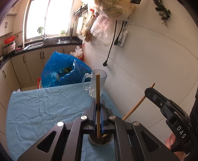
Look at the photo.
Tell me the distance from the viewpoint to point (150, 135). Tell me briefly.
About 43 mm.
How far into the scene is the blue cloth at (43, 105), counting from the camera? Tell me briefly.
I'd estimate 316 mm.
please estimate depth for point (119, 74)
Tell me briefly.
About 515 mm from the camera.
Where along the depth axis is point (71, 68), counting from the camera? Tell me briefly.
700 mm.
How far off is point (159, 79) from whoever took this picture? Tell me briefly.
Approximately 265 mm.
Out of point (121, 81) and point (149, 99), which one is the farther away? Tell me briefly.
I think point (121, 81).
